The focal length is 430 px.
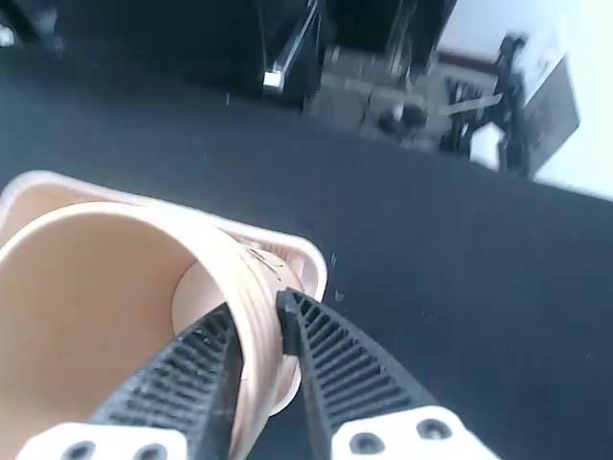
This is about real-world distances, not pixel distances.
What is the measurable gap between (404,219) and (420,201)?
0.092 ft

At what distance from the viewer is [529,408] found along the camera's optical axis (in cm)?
32.8

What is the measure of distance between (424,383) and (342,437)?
0.922ft

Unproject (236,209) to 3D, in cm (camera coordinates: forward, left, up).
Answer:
(38.7, 5.8, 1.3)

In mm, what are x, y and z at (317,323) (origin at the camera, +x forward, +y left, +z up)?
(109, -4, -25)

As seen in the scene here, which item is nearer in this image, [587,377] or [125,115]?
[587,377]

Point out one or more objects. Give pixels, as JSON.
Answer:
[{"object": "cup", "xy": [86, 296]}]

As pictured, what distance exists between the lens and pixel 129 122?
424 millimetres

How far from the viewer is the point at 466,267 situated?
381 millimetres

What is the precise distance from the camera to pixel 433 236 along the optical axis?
1.294ft

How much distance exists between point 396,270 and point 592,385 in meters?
0.174

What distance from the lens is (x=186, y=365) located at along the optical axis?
0.305ft

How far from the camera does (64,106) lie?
42.5 centimetres

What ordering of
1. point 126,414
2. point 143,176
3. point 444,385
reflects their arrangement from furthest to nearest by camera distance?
point 143,176, point 444,385, point 126,414

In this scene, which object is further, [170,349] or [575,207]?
[575,207]

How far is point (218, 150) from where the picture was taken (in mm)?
418

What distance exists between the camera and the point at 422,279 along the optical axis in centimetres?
37.2

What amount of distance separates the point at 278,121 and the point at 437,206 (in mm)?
179
